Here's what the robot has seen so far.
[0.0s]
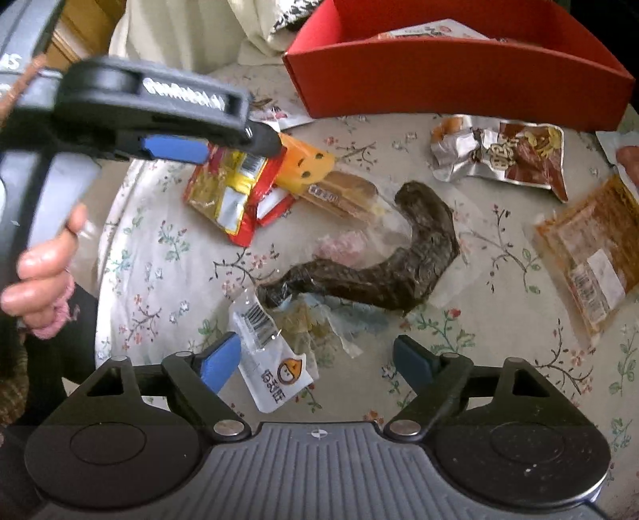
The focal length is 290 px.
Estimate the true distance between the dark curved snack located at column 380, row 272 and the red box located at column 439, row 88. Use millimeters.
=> approximately 175 millimetres
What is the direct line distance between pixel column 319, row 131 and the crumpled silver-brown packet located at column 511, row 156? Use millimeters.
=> approximately 158 millimetres
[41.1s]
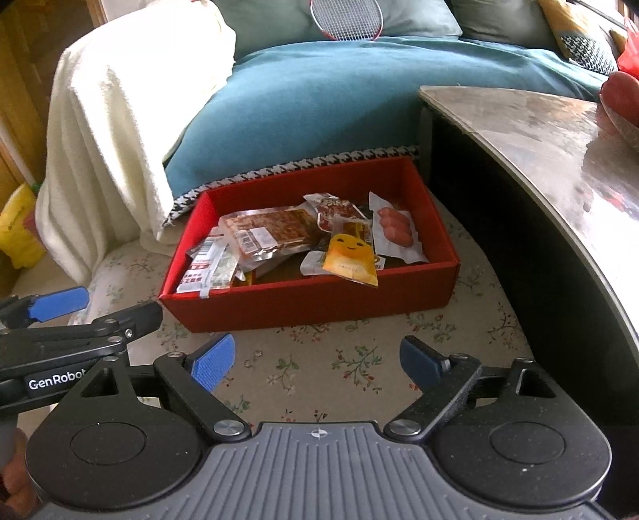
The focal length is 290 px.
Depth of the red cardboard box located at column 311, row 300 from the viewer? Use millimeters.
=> approximately 266 millimetres
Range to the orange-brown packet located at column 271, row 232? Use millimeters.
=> approximately 318 millimetres
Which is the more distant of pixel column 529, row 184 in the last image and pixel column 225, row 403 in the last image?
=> pixel column 225, row 403 in the last image
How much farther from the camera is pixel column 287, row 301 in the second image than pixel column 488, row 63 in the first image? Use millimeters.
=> 105 millimetres
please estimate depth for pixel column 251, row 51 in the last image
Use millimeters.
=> approximately 646 millimetres
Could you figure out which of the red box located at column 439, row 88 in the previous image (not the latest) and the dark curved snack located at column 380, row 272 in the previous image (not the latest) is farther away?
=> the red box
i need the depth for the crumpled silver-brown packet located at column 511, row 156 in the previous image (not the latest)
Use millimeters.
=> approximately 170 millimetres
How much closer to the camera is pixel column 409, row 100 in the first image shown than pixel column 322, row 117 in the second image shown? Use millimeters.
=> 120 millimetres
